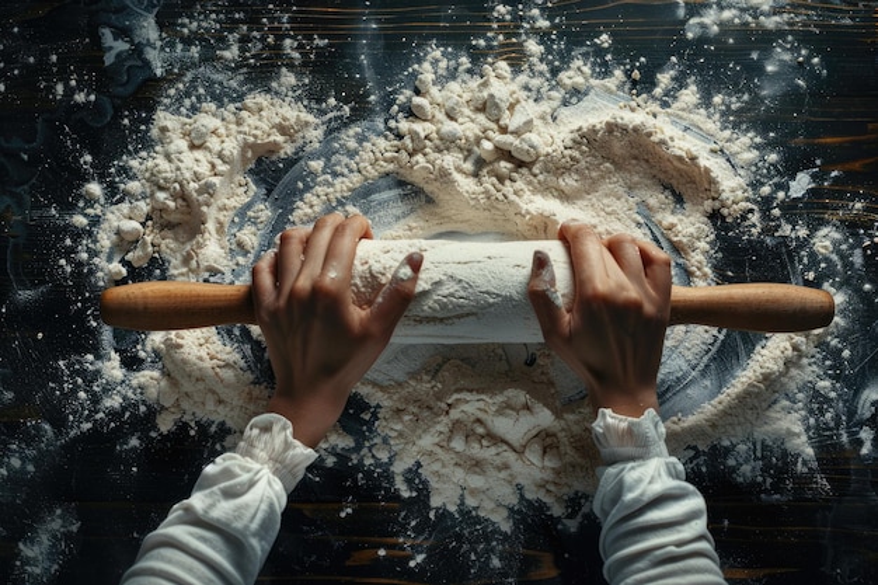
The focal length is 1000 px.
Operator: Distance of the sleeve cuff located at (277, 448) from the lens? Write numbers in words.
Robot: Sixty-five centimetres.
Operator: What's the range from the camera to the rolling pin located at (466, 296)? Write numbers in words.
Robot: Sixty-six centimetres.
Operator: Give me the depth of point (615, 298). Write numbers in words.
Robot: Sixty-five centimetres.
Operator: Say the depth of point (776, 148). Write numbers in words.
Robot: Seventy-six centimetres.
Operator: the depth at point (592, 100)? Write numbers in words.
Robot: Seventy-six centimetres.
